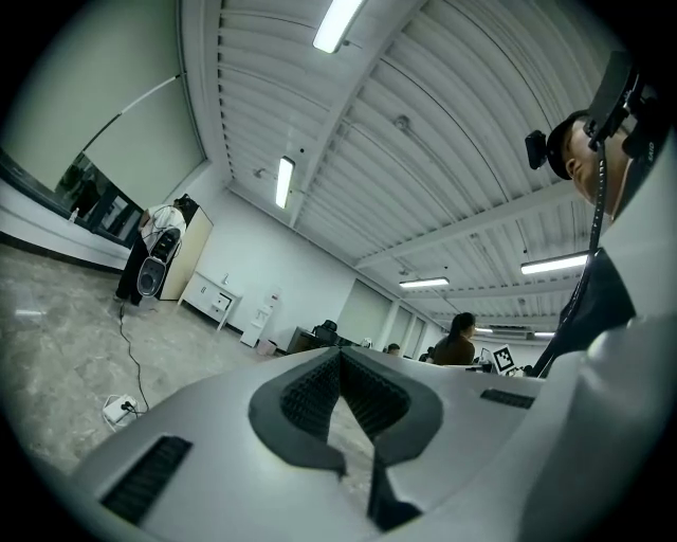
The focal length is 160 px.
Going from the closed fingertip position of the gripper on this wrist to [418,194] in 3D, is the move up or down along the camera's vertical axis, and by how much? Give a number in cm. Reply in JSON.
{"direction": "up", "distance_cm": 103.8}

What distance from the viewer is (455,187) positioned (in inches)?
58.38

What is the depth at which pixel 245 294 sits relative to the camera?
332.2 cm

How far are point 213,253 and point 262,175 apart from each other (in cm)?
209.0

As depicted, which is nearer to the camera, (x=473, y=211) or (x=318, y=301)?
(x=473, y=211)

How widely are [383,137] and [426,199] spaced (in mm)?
946

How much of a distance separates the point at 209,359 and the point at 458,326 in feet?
9.408

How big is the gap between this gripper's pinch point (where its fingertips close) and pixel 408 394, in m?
0.052

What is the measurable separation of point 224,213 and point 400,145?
13.087 feet

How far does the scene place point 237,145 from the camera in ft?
7.127

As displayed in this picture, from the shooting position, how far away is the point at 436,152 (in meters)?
1.277

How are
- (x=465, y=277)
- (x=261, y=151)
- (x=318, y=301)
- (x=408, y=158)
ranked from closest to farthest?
(x=408, y=158), (x=261, y=151), (x=465, y=277), (x=318, y=301)

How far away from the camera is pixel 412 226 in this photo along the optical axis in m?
2.383

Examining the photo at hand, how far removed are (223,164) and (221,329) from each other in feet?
11.516

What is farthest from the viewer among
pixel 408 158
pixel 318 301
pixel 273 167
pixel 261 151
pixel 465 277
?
pixel 318 301

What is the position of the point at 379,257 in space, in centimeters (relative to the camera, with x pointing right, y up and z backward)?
(85.5, 28.3, -344.2)

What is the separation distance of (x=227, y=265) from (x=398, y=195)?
3.700 metres

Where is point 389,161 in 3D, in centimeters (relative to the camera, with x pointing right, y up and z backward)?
(57.7, 127.3, -160.9)

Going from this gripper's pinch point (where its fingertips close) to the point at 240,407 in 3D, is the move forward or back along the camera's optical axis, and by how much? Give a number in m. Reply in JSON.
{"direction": "back", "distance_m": 0.058}

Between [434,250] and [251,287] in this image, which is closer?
[434,250]

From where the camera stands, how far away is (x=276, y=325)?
137.54 inches

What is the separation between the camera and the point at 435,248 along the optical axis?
2.575 m

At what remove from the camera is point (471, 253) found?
2226mm

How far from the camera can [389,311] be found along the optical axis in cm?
497.2

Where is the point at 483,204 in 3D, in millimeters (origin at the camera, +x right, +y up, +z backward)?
(1724, 791, -1455)

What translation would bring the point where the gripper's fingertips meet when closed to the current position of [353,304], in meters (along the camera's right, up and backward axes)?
(0.378, -0.906, -4.359)
